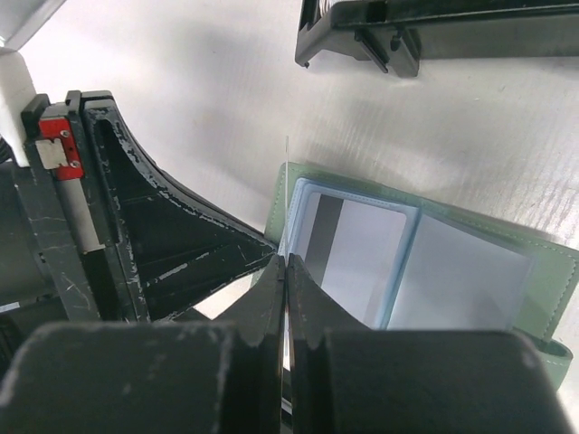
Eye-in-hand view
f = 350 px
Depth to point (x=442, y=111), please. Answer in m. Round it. 0.19 m or so.
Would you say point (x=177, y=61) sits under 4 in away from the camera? nope
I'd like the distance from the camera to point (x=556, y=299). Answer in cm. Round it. Roughly 17 cm from the viewpoint.
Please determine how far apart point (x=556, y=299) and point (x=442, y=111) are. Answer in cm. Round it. It comes to 11 cm.
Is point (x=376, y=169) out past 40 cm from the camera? nope
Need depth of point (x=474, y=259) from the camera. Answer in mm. Its depth is about 188 mm.
